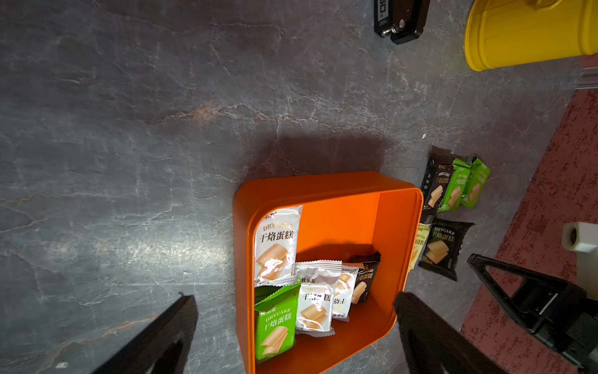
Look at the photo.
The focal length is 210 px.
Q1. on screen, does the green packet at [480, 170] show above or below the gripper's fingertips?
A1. Above

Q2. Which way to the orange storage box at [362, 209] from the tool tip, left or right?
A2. Right

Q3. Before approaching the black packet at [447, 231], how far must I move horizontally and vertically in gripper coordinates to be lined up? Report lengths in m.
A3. Right 0.229 m; down 0.115 m

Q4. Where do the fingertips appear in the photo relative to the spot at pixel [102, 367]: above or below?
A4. Above

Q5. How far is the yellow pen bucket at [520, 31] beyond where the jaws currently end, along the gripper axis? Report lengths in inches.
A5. About 8.0 in

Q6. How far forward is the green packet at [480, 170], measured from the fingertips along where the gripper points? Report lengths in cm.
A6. About 25.7 cm

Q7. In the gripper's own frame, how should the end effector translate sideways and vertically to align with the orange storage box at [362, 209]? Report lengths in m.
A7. Right 0.082 m; down 0.056 m

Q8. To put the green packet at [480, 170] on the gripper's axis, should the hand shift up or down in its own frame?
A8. Down

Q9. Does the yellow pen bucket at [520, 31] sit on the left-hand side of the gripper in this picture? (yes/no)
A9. No

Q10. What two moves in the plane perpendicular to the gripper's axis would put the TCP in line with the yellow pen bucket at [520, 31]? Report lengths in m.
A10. Right 0.235 m; up 0.124 m

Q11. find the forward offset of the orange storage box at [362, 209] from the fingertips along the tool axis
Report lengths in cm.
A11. About 16.0 cm

